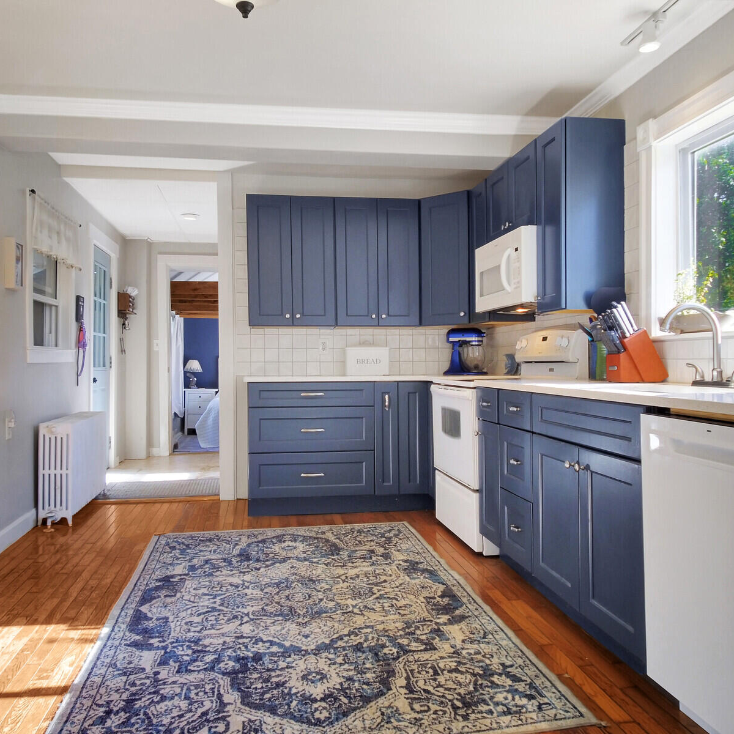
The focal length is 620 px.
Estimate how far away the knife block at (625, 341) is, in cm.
276.4
